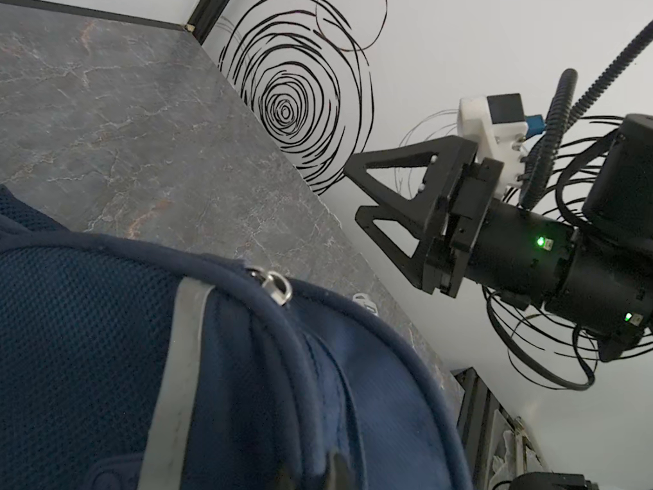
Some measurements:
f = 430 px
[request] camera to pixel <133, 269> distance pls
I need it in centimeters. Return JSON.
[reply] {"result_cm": 12.4}
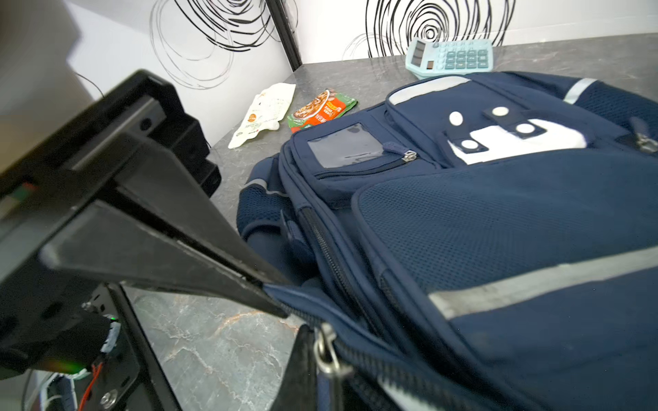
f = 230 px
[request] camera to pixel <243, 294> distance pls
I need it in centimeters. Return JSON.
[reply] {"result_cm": 8.8}
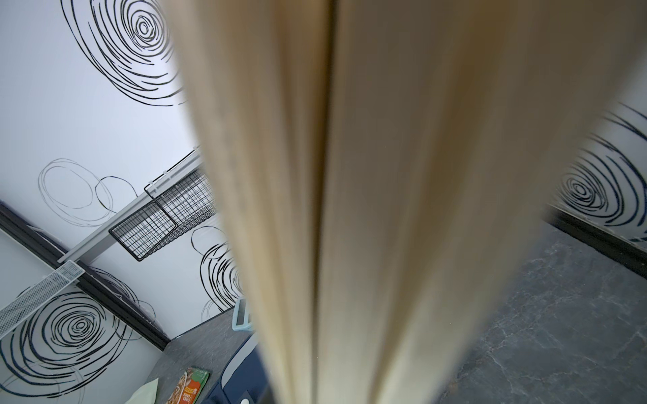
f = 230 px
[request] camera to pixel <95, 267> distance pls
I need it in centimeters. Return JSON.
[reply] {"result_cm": 77.5}
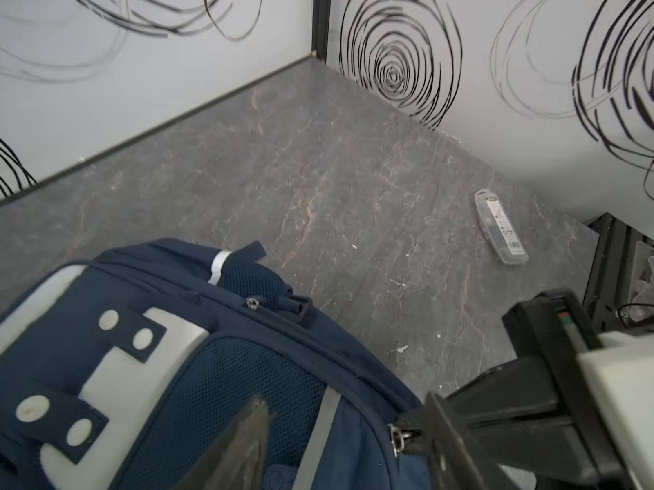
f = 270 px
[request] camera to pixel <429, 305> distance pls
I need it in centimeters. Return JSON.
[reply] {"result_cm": 37.3}
